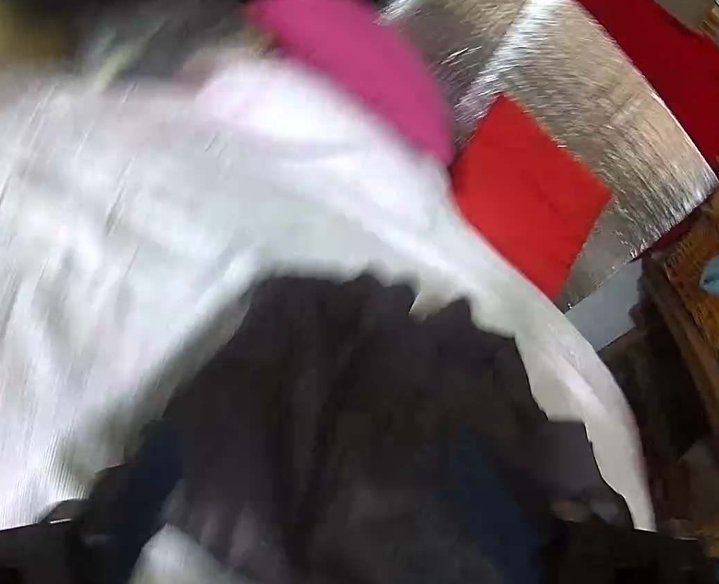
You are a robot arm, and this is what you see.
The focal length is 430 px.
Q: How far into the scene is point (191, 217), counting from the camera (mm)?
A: 376 mm
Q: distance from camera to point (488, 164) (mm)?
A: 825 mm
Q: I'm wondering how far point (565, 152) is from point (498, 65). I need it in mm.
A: 251 mm
